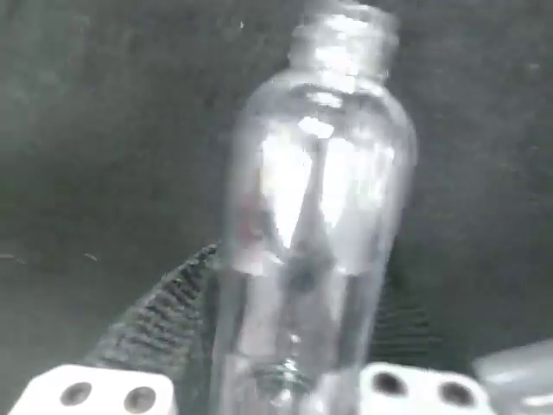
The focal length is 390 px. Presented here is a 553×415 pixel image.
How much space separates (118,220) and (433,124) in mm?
105

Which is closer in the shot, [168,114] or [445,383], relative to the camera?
[445,383]

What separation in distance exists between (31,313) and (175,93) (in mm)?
99

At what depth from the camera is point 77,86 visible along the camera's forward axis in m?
0.128

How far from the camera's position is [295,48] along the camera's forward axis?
0.409 feet

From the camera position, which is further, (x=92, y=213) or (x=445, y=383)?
(x=92, y=213)

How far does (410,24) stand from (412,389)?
0.094 meters

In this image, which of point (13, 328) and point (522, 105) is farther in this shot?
point (13, 328)

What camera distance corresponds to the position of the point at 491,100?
11.0 centimetres

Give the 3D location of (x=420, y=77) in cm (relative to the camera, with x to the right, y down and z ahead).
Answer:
(4.2, -3.6, 11.2)

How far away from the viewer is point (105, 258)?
13.8 centimetres

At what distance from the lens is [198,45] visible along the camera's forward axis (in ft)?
0.393

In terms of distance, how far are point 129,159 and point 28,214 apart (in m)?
0.044

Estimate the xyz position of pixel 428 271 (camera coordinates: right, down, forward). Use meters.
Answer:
(0.048, 0.021, 0.122)

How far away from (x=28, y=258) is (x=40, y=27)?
79 millimetres

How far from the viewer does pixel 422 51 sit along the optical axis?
110 mm

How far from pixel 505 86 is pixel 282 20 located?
0.065m

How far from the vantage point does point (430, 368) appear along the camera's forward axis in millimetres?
96

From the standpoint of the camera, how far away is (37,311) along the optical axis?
0.146 m

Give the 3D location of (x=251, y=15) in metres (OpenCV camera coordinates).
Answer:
(-0.006, -0.055, 0.116)

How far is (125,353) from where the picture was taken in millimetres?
100
